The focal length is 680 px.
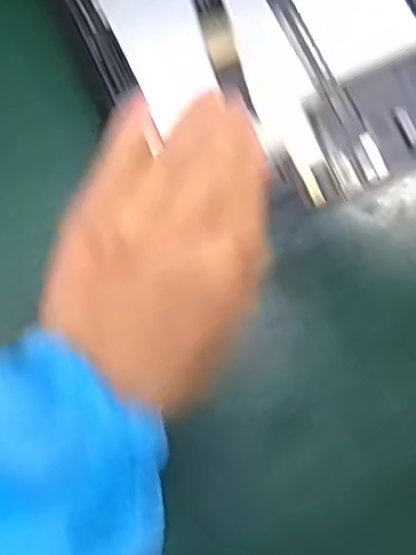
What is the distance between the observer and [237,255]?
23.0 centimetres

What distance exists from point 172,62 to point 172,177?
0.068 meters

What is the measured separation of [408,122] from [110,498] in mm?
198

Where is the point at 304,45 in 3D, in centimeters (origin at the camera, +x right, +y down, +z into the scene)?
(4.3, -10.3, 29.9)

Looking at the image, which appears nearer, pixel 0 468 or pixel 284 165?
pixel 0 468

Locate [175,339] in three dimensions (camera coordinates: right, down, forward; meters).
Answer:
(-0.011, 0.021, 0.235)

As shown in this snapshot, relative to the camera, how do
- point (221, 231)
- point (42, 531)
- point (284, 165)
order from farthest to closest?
point (284, 165)
point (221, 231)
point (42, 531)

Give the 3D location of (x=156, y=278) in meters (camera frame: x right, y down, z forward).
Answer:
(-0.017, 0.000, 0.230)

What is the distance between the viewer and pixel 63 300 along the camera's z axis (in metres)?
0.243

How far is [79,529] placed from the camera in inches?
8.59

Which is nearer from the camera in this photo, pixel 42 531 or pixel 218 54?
pixel 42 531

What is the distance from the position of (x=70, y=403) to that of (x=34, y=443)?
1.8cm

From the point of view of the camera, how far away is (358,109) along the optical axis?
300 millimetres

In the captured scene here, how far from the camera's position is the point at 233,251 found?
0.755 ft

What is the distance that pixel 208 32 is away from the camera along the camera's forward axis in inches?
11.66

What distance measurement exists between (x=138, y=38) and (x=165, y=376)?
0.484 ft

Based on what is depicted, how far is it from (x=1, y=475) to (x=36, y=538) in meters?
0.021

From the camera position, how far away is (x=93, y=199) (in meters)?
0.244

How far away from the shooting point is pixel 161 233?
23.0cm

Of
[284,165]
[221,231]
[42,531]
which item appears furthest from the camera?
[284,165]

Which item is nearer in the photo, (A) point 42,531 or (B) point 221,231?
(A) point 42,531

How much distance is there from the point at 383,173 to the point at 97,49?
0.442 feet

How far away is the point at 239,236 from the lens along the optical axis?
0.235 m
